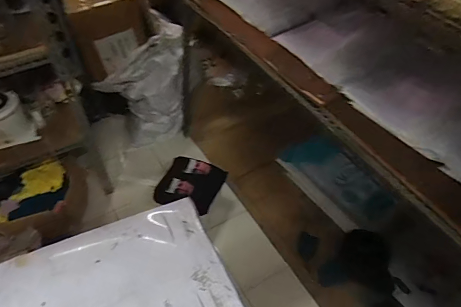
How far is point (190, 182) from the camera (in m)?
1.423
